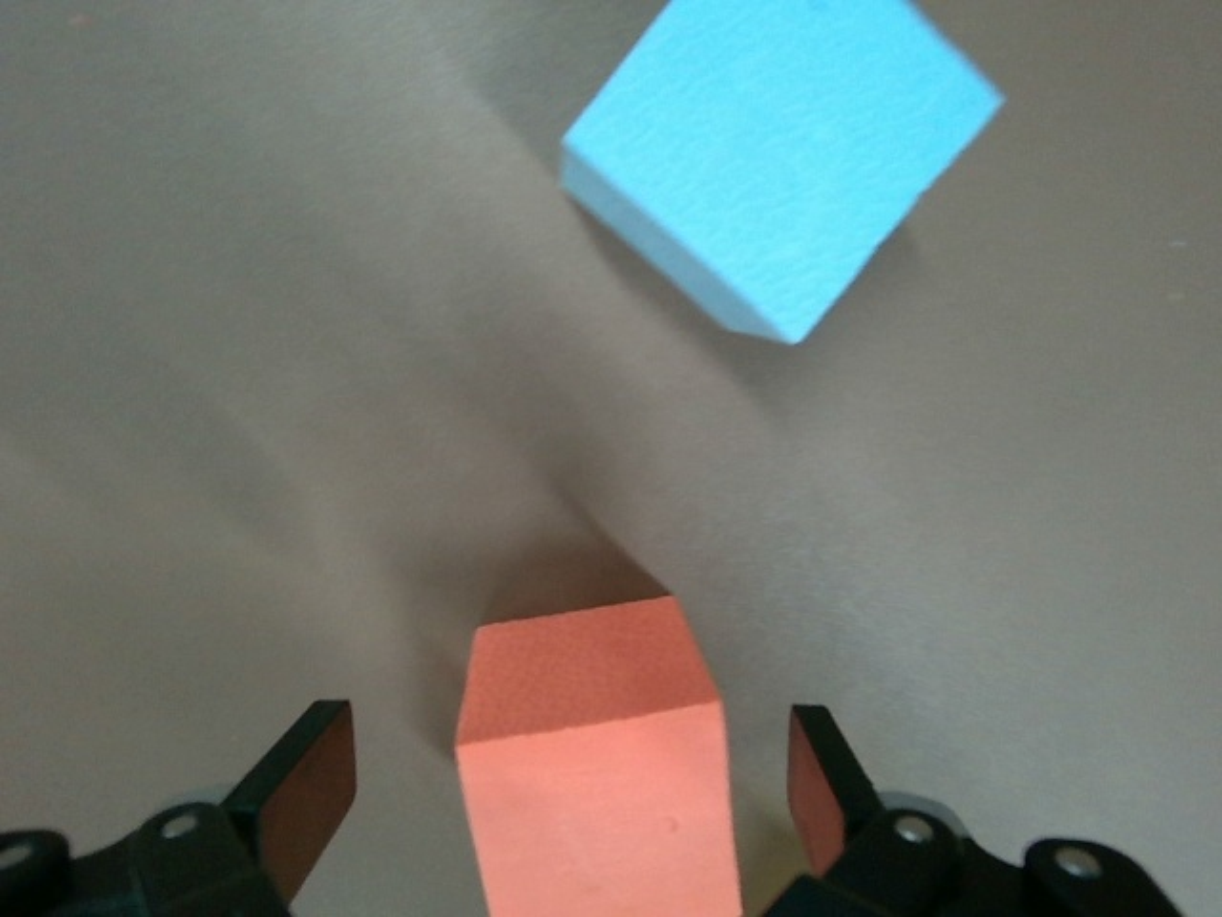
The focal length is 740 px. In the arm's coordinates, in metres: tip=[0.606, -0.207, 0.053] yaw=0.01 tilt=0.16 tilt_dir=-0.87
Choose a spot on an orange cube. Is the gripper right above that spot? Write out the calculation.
Orange cube: at (594, 765)
Spot straight below the gripper: (569, 740)
Offset right in the image ≈ 0.006 m
Offset up in the image ≈ -0.007 m
Image right, in the arm's axes = (cos(yaw), sin(yaw)) = (cos(0.01), sin(0.01)) = (1.000, 0.010)
Image up, in the arm's axes = (-sin(yaw), cos(yaw)) = (-0.010, 1.000)
Move = offset right · image right + offset up · image up = 0.006 · (1.000, 0.010) + (-0.007) · (-0.010, 1.000) = (0.006, -0.007) m
Target = tip + move = (0.606, -0.207) + (0.006, -0.007) = (0.612, -0.214) m
Length of the move = √(0.006² + (-0.007)²) = 0.009 m
Lined up (within 0.02 m)? 0.009 < 0.02, so yes
